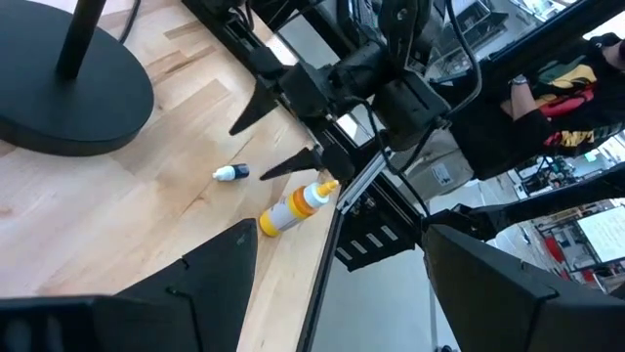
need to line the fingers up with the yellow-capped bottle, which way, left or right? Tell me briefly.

Left, that's it.

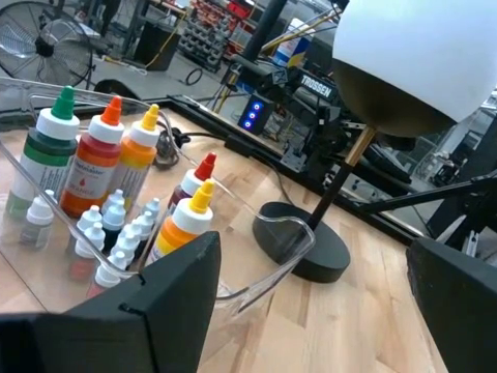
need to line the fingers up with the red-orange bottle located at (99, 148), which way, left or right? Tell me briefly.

Left, that's it.

